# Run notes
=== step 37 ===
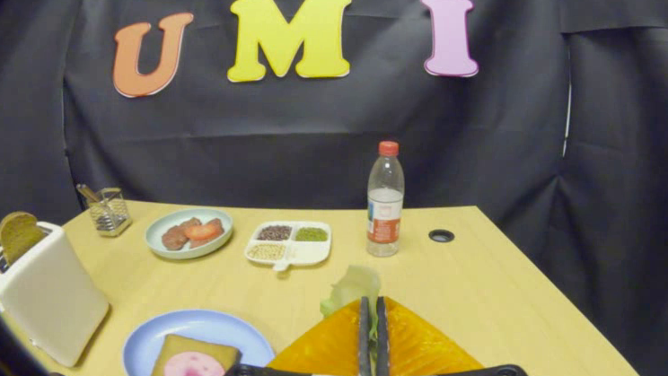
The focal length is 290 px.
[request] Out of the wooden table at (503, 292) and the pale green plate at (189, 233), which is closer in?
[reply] the wooden table
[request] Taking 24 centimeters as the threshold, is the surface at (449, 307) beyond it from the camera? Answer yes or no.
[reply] yes
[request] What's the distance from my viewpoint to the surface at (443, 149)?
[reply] 82.1 centimeters
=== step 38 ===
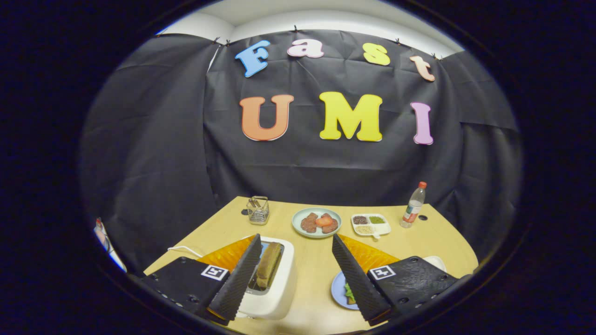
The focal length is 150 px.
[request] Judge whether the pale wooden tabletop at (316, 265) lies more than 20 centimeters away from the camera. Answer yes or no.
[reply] yes
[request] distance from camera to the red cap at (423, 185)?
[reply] 43.9 centimeters
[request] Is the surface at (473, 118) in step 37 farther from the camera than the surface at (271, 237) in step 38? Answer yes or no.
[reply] yes
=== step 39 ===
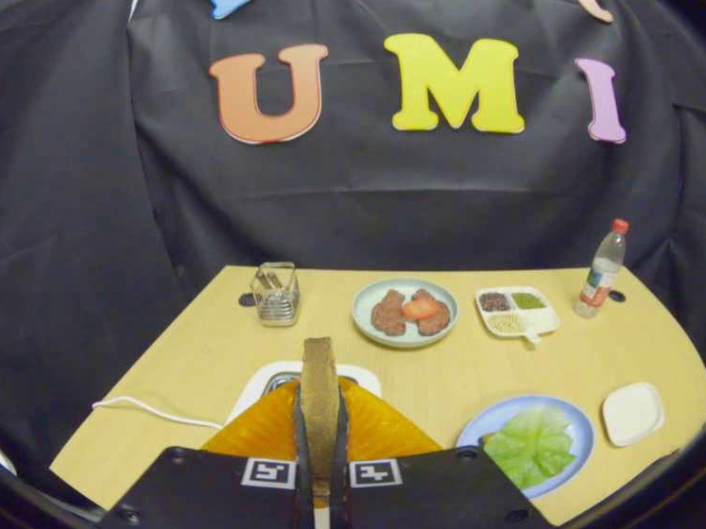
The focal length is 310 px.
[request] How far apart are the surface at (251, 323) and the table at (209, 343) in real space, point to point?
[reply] 9.9 centimeters
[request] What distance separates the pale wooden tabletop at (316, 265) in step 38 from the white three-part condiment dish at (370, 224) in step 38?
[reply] 31.4 centimeters
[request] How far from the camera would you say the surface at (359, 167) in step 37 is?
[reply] 83.4 centimeters
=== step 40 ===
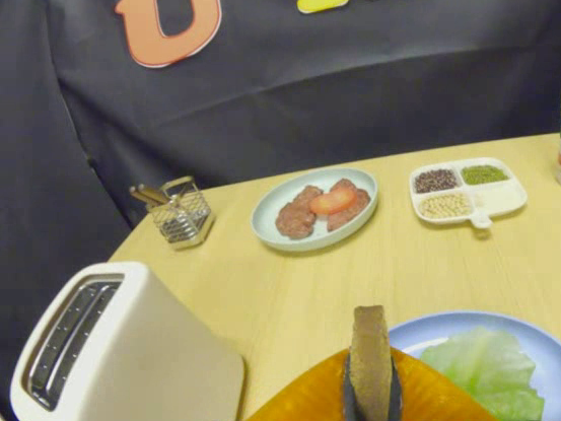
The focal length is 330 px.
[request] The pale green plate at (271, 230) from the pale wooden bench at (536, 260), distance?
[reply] 36.7 centimeters
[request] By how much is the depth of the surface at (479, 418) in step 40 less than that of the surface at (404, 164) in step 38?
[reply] 69.7 centimeters
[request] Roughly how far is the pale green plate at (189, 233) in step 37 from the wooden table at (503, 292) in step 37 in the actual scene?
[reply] 62.1 centimeters
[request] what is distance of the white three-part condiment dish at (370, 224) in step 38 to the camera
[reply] 54.5 centimeters
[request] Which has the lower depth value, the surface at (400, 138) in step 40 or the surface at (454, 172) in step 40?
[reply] the surface at (454, 172) in step 40
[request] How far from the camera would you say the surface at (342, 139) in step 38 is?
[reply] 78.3 centimeters
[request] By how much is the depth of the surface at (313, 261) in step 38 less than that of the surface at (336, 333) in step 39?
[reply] 16.5 centimeters
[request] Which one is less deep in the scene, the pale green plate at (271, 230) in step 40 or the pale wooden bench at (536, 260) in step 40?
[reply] the pale wooden bench
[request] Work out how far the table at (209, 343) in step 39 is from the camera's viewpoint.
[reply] 49.3 centimeters
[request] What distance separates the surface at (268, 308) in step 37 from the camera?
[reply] 39.6 centimeters
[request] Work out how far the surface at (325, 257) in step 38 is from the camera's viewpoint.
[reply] 39.2 centimeters
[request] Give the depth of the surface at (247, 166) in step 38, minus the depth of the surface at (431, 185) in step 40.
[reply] 37.2 centimeters
